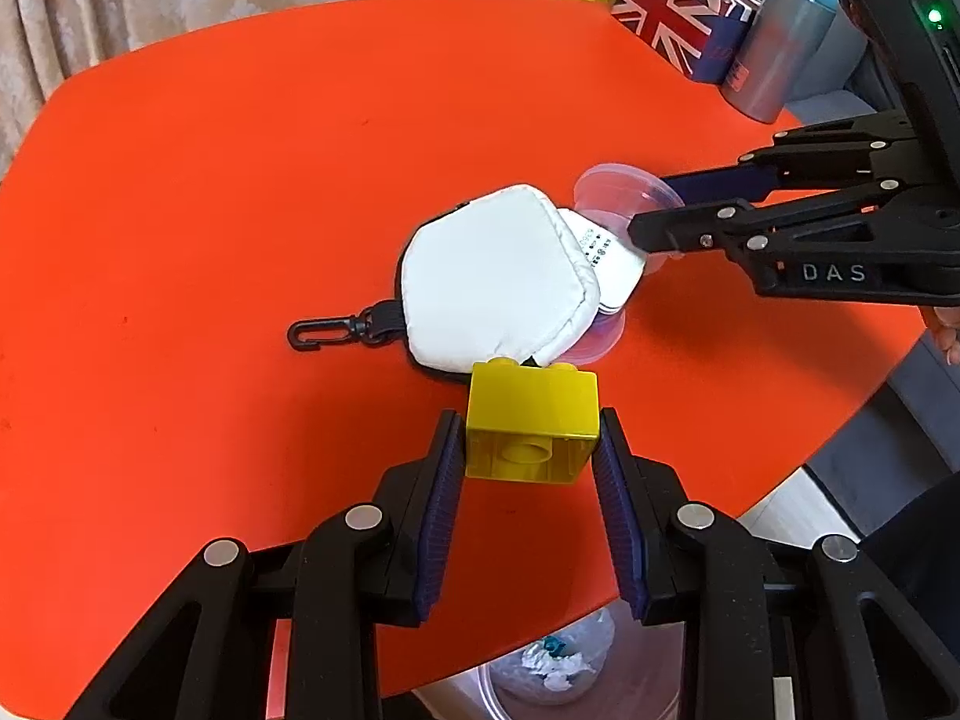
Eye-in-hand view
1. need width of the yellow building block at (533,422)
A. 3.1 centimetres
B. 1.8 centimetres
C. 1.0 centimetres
A.
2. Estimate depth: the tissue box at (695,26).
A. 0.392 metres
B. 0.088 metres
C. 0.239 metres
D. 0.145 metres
A.
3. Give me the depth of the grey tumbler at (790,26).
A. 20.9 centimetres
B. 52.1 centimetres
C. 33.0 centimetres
C.
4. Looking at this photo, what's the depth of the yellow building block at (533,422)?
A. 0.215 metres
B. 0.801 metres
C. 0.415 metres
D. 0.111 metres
D.
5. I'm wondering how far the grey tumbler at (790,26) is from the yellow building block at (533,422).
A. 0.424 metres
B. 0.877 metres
A.
